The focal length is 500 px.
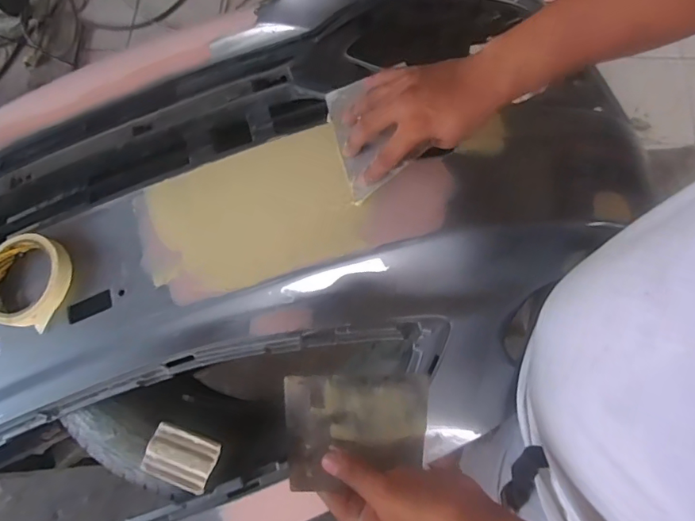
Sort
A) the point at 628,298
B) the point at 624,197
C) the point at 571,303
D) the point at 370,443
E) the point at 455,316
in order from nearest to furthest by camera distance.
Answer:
the point at 628,298, the point at 571,303, the point at 370,443, the point at 455,316, the point at 624,197

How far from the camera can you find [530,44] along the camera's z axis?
401 millimetres

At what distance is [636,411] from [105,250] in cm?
51.9

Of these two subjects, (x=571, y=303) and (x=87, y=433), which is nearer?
(x=571, y=303)

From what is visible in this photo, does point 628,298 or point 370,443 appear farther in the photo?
point 370,443

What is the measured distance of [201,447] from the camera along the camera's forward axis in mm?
535

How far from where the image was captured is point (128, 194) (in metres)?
0.574

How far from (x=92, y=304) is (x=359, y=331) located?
27.9 centimetres

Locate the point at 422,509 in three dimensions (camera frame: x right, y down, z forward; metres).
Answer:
(0.052, 0.172, 0.356)

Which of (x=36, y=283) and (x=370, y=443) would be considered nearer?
(x=370, y=443)

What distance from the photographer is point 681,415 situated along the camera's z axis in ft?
0.819

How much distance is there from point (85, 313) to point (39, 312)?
4.6cm

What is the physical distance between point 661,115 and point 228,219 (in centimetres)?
155.9

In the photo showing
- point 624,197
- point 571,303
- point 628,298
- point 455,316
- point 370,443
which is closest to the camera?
point 628,298

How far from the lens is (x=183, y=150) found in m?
0.626

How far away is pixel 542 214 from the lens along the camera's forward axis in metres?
0.550

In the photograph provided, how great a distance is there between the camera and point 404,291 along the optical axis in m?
0.518

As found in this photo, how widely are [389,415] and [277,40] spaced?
0.478m

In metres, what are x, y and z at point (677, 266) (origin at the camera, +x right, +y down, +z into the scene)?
(0.180, 0.003, 0.267)

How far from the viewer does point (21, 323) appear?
0.544 meters

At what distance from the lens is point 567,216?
0.561 m

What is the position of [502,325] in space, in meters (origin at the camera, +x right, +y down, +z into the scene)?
(0.165, 0.068, 0.530)

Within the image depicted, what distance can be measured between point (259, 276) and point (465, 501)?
0.278 m
